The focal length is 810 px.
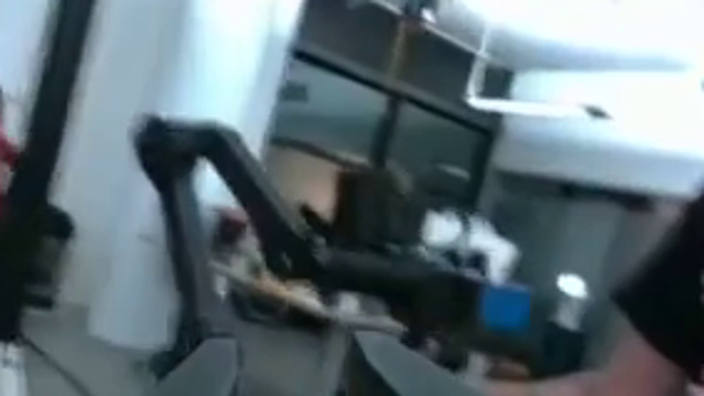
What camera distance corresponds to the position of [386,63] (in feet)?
18.756

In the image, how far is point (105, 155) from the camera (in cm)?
502.8

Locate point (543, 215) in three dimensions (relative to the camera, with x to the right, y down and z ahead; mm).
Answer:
(1261, 125, 5769)

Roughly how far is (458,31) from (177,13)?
192.3 cm

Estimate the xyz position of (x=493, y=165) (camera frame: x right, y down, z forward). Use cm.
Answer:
(95.2, -22.0, 589.6)

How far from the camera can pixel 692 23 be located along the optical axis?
5.149m

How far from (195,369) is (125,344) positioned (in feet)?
16.670

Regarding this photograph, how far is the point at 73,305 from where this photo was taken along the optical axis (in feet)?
16.431

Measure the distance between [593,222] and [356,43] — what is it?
1.984 m

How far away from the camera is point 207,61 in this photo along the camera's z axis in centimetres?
510.2

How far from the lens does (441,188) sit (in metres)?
5.843

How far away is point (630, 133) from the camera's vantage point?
5704 millimetres

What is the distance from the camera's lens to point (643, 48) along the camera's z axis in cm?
559.8

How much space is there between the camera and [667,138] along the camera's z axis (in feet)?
18.560

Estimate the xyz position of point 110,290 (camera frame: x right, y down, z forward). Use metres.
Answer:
(-1.520, 0.577, 4.880)
